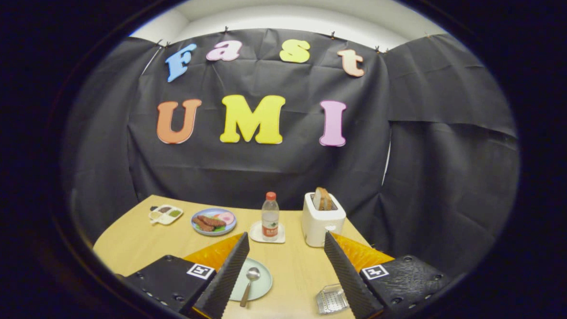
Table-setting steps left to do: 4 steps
Q: Report the depth difference of the spot at (172, 115) with respect to the toaster at (322, 219). Answer in centimeters.
A: 29.3 cm
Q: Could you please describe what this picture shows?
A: A fisheye view from a two-fingered gripper shows a wooden table set with plates, food, a bottle and a toaster in front of a black curtain with colourful letters on it.
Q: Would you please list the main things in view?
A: Toaster, bottle, plates, food, spoon, table, letters, black curtain, gripper fingers
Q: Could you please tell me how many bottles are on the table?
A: One bottle
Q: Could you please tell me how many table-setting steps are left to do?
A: 4 steps
